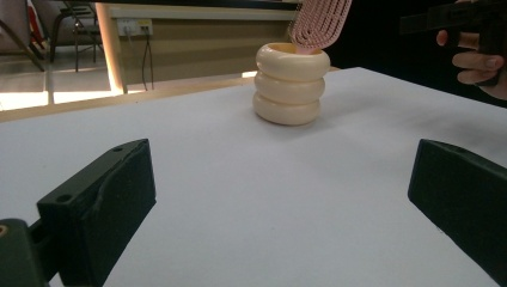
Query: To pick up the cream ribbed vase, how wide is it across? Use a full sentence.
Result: The true width of the cream ribbed vase is 4 inches.
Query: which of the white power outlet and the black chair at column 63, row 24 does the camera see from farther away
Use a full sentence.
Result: Of the two, the white power outlet and the black chair at column 63, row 24, the farther is the black chair.
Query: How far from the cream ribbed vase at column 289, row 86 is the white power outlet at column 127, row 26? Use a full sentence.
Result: distance from the white power outlet at column 127, row 26 to the cream ribbed vase at column 289, row 86 is roughly 54 inches
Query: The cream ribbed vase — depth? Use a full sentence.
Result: The cream ribbed vase has a depth from the camera of 14 inches.
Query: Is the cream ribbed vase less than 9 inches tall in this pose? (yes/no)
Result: yes
